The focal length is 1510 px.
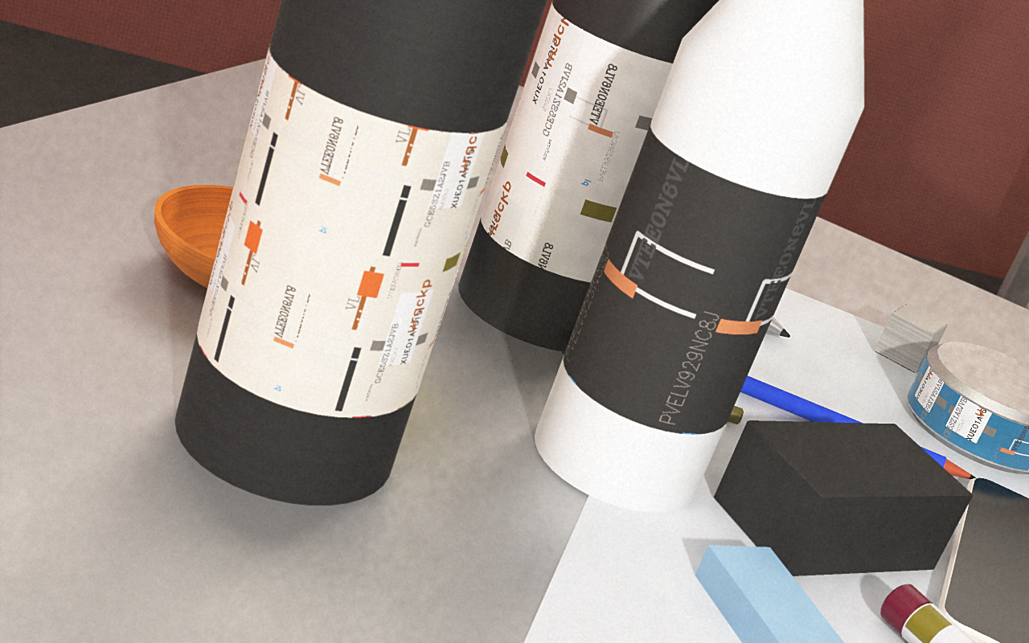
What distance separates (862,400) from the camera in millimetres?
818

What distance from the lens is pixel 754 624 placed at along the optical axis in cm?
57.1

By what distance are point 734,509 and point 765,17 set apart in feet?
0.709

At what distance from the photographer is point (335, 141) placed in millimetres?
505

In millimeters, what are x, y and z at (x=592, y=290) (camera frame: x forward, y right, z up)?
(632, 32, 13)

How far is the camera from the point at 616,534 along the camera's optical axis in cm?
61.7

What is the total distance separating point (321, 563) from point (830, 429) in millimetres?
249

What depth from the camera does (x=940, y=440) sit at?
2.624 ft

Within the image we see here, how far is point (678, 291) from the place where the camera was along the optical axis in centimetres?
59.7

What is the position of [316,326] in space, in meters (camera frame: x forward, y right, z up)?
(0.533, -0.070, -0.002)

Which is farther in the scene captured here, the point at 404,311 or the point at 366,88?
the point at 404,311

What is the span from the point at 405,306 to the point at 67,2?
327.8cm

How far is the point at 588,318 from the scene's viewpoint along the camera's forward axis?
2.068 feet

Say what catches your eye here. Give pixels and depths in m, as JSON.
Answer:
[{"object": "block", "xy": [909, 337], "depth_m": 0.873}]

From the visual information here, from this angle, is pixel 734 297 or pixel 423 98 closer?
pixel 423 98

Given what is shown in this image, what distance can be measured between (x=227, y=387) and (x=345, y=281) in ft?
0.215

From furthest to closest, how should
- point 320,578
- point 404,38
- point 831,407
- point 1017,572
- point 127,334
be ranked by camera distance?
point 831,407
point 1017,572
point 127,334
point 320,578
point 404,38

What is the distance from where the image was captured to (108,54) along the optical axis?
3.589m
